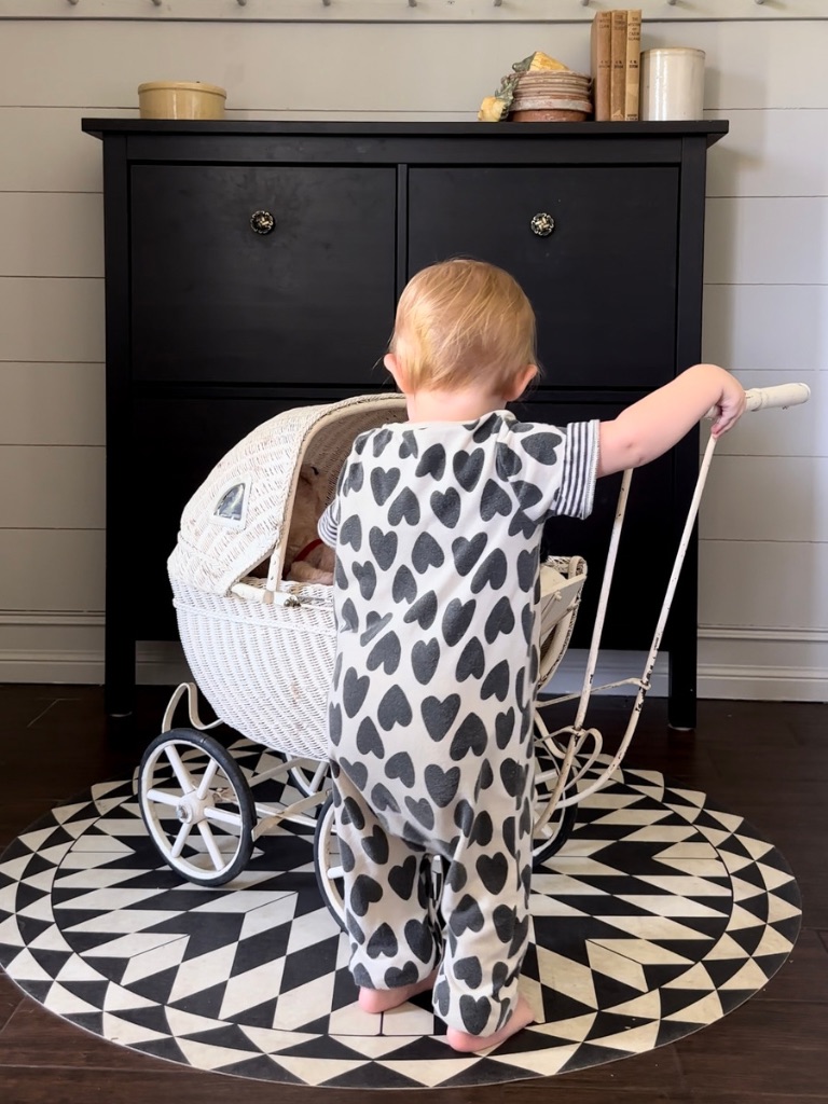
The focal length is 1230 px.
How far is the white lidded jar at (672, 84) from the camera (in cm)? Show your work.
Opposite edges: (672, 47), (672, 121)
Actual span: about 17.0 cm
Apparent span = 121 - 47 = 74 px
Depth = focal length * actual span / apparent span = 1230 * 17.0 / 74 = 282.6 cm
